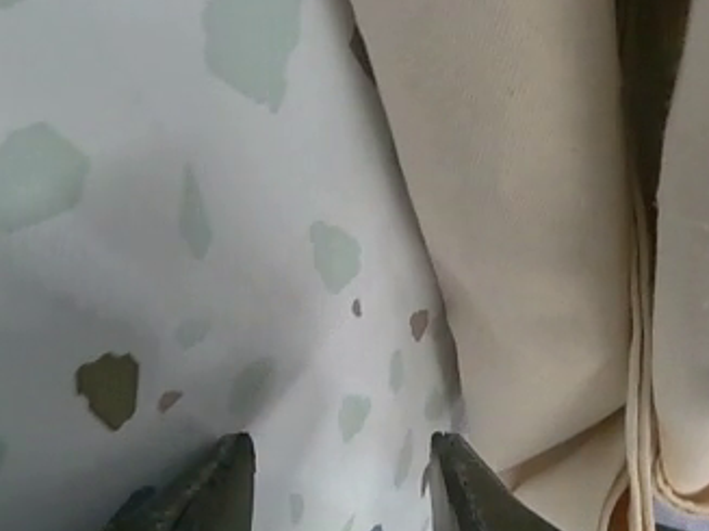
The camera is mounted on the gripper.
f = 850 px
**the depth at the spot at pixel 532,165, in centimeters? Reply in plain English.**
It's roughly 15.0 cm from the lens.

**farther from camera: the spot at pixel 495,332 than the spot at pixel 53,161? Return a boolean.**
true

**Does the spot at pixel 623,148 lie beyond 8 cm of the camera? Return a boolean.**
true

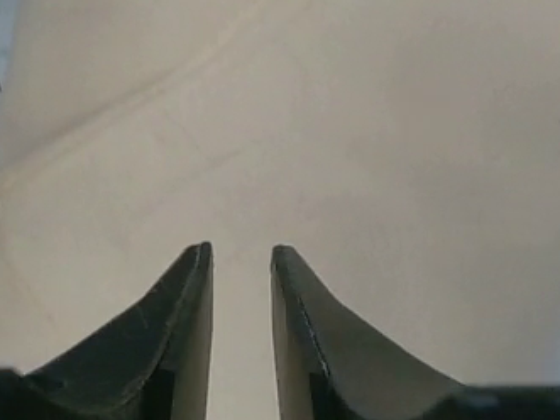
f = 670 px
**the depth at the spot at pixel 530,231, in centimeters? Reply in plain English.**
It's roughly 24.9 cm from the lens.

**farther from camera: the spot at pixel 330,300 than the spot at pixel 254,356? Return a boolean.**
false

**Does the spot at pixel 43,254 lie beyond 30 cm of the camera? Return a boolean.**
true

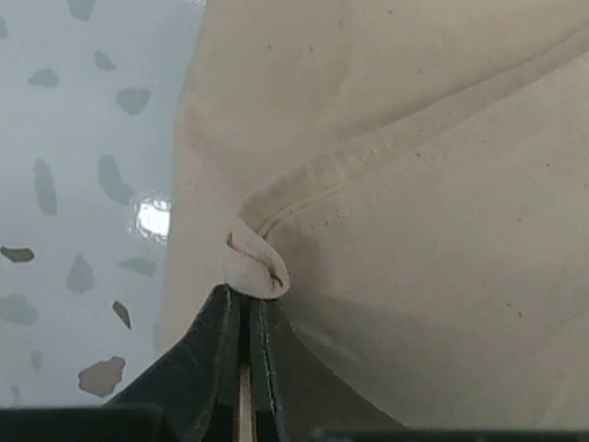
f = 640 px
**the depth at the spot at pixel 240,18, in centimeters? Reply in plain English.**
It's roughly 17.8 cm from the lens.

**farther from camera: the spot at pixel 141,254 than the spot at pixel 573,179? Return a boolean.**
true

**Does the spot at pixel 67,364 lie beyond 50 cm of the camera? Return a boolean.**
false

